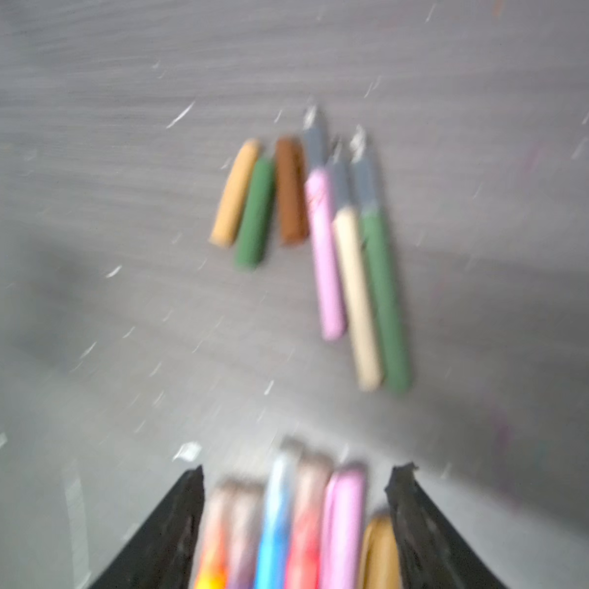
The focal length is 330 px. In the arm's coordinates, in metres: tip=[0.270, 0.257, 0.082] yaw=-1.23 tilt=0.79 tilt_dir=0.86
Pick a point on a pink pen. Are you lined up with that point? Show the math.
Pink pen: pixel (342, 520)
Where the gripper would land if lowered straight down: (364, 438)
Offset right in the picture ≈ -0.008 m
Offset up in the picture ≈ -0.030 m
Picture right, in the arm's axes = (cos(yaw), sin(yaw)) = (cos(-1.23), sin(-1.23)) = (0.334, -0.942)
Picture up, in the arm's axes = (-sin(yaw), cos(yaw)) = (0.942, 0.334)
Move = offset right × picture right + offset up × picture up = -0.008 × (0.334, -0.942) + (-0.030) × (0.942, 0.334) = (-0.031, -0.002) m
New position = tip + move = (0.270, 0.257) + (-0.031, -0.002) = (0.239, 0.255) m
Distance to move = √((-0.031)² + (-0.002)²) = 0.031 m
Lined up (within 0.02 m)? 0.031 ≥ 0.02, so no
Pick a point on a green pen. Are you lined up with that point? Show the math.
Green pen: pixel (379, 258)
Where the gripper would land if lowered straight down: (364, 438)
Offset right in the picture ≈ 0.013 m
Offset up in the picture ≈ 0.080 m
Picture right, in the arm's axes = (cos(yaw), sin(yaw)) = (cos(-1.23), sin(-1.23)) = (0.334, -0.942)
Picture up, in the arm's axes = (-sin(yaw), cos(yaw)) = (0.942, 0.334)
Move = offset right × picture right + offset up × picture up = 0.013 × (0.334, -0.942) + 0.080 × (0.942, 0.334) = (0.080, 0.014) m
New position = tip + move = (0.270, 0.257) + (0.080, 0.014) = (0.350, 0.271) m
Distance to move = √(0.080² + 0.014²) = 0.081 m
Lined up (within 0.02 m)? 0.081 ≥ 0.02, so no
